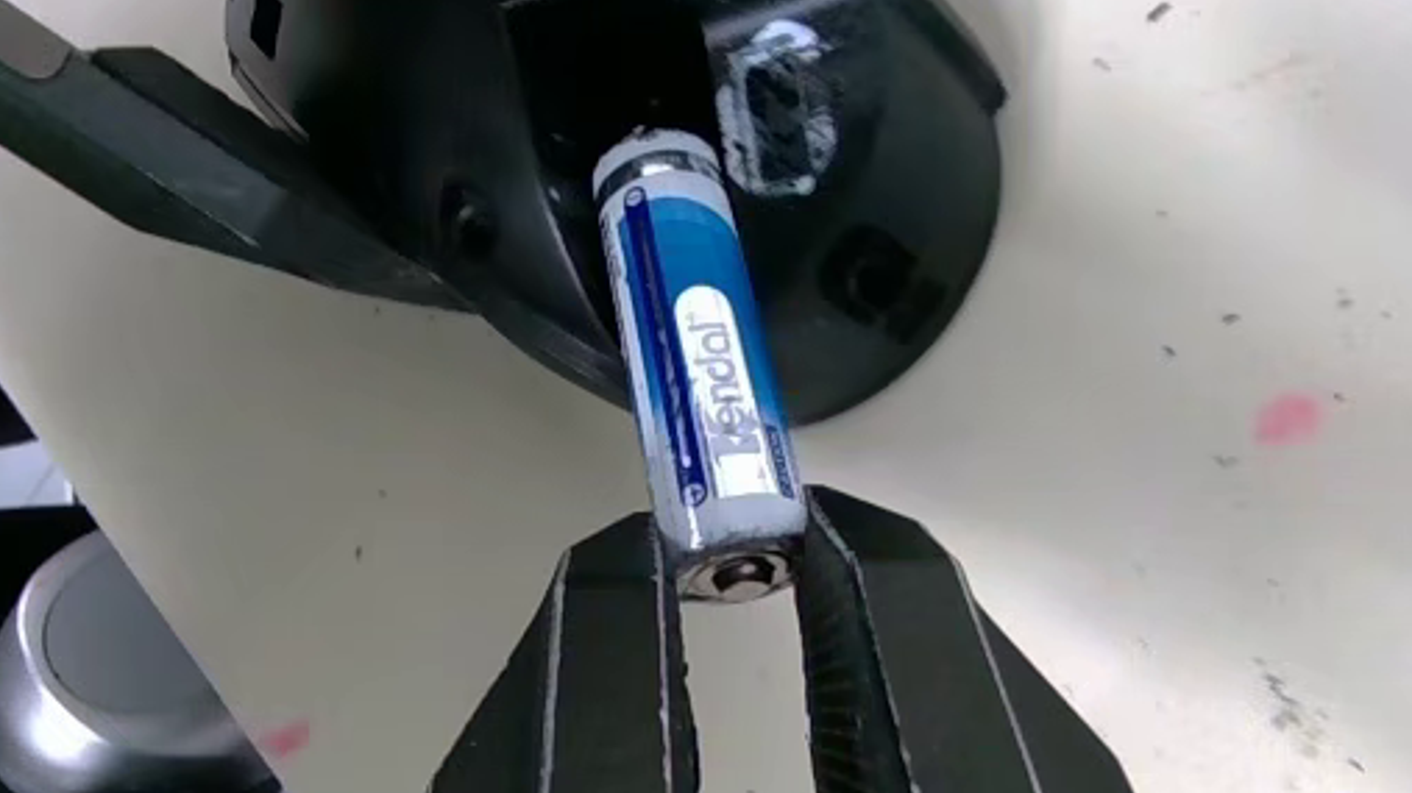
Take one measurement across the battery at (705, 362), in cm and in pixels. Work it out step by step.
True size ~ 1.4 cm
Edge pixels: (629, 380), (768, 349)
Size in the image = sqrt((768 - 629)**2 + (380 - 349)**2) = 142 px
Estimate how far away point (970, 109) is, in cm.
11.8
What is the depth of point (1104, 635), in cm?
11.8
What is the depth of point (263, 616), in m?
0.163
